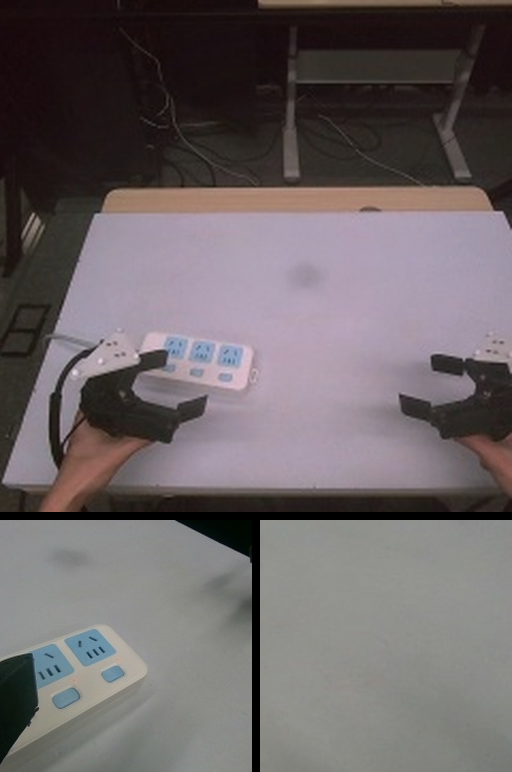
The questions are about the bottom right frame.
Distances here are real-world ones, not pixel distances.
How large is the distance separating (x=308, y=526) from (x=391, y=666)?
15.9 centimetres

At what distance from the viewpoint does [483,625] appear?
223mm

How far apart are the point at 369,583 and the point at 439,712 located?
4.02 inches

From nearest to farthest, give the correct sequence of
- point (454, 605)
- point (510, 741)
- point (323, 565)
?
point (510, 741), point (454, 605), point (323, 565)

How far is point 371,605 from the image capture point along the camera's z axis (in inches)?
9.68

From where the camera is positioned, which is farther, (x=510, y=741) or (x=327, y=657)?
(x=327, y=657)

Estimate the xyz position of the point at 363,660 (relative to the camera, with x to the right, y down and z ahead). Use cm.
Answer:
(-1.2, 0.8, 21.8)

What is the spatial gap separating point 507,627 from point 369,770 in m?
0.102

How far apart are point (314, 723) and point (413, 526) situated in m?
0.162

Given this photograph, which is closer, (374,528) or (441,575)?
(441,575)

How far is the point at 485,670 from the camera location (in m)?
0.205

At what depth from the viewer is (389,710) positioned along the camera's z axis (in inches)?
7.74

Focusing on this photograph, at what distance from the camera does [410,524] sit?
0.961 ft

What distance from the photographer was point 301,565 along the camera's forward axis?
0.283 m

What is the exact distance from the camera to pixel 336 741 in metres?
0.188

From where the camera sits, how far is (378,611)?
24.2 cm

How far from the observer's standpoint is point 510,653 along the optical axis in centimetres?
20.9

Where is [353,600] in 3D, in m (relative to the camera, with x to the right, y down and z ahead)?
(-0.021, -0.028, 0.251)

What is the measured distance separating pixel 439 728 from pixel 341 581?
123 mm

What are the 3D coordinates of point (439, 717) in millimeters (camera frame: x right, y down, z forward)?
(23, 33, 191)

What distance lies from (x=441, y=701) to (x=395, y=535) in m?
0.138

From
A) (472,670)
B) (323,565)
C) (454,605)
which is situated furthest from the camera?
(323,565)
